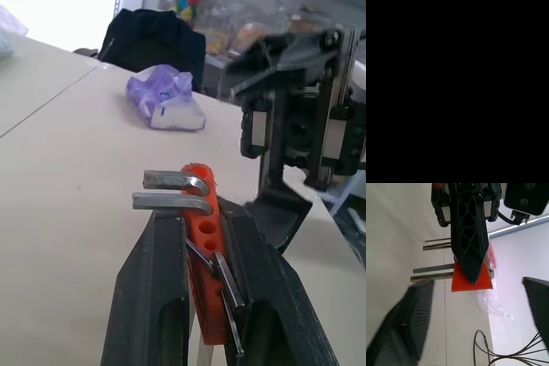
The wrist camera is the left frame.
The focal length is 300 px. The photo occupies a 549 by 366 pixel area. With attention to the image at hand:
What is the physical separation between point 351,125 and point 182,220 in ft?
0.36

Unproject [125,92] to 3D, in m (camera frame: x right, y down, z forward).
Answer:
(-0.099, -0.155, 0.511)

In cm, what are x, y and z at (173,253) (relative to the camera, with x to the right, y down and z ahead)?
(-0.2, 1.6, 6.6)

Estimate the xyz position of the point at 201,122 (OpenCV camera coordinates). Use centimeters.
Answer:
(2.8, -9.1, 46.2)

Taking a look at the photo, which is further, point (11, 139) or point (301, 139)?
point (11, 139)

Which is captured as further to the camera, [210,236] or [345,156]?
[345,156]

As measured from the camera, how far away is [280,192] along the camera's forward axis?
0.16 metres

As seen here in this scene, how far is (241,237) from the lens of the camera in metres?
0.07

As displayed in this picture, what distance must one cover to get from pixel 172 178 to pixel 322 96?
0.10m

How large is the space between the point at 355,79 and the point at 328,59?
3.3cm

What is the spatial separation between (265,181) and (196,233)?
96 mm

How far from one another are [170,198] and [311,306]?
40mm

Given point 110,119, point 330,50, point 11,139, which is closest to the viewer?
point 330,50

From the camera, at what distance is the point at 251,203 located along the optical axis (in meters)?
0.16

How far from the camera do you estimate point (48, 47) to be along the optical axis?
1.944 ft

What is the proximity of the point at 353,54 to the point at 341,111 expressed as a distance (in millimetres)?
24

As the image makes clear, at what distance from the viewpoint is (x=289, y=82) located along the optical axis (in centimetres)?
13.6

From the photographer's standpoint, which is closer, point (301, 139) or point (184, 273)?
point (184, 273)

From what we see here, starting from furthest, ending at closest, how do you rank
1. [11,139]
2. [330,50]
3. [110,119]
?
[110,119], [11,139], [330,50]

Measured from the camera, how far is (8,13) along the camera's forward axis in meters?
0.46

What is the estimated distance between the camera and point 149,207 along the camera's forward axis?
7.9 centimetres

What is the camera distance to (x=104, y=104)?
17.19 inches

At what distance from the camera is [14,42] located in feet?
1.78
